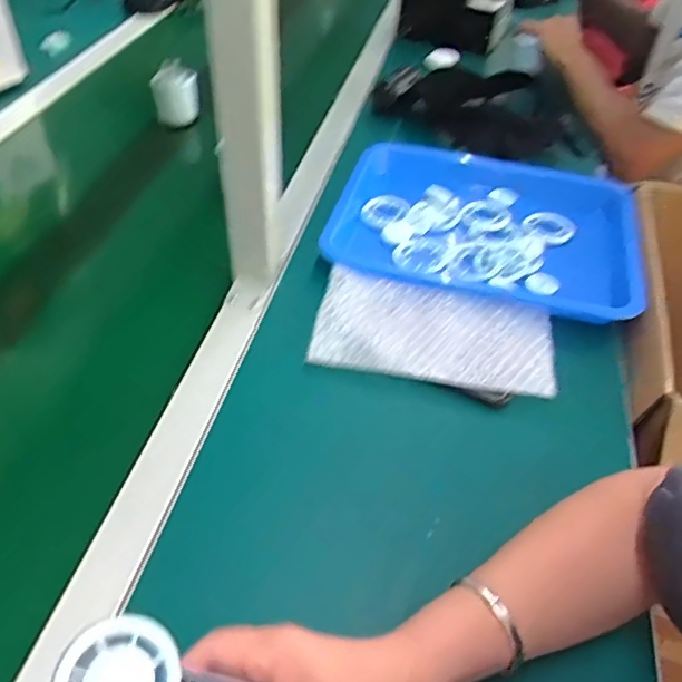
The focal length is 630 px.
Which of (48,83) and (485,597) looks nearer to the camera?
(485,597)

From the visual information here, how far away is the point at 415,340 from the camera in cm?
59.1

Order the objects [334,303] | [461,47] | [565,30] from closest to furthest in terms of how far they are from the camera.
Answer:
[334,303] → [565,30] → [461,47]

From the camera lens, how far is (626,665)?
1.299 feet

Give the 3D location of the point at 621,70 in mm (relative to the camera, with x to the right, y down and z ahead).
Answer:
(572, -551, 1294)

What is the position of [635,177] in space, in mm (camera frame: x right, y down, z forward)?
(489, -271, 1053)

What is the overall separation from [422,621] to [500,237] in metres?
0.471

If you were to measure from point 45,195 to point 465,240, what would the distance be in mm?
727

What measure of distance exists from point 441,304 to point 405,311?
0.038 meters

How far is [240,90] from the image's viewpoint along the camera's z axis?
1.699ft

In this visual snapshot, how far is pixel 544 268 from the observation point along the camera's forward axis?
0.685 meters

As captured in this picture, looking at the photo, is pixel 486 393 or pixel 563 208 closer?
pixel 486 393

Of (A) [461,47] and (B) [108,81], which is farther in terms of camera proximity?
(B) [108,81]

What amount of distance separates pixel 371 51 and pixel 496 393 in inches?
32.91

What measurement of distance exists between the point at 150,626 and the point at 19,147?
2.924 ft

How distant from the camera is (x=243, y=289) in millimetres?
632

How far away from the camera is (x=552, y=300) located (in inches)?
24.54

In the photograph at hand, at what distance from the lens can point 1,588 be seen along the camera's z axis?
0.513 m

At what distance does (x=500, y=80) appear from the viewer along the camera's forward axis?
0.945m

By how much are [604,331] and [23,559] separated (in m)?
0.564

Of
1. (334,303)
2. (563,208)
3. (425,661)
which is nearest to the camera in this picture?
(425,661)

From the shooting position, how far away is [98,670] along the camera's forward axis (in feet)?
0.992

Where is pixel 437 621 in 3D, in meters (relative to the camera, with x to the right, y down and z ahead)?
(0.056, 0.163, 0.369)
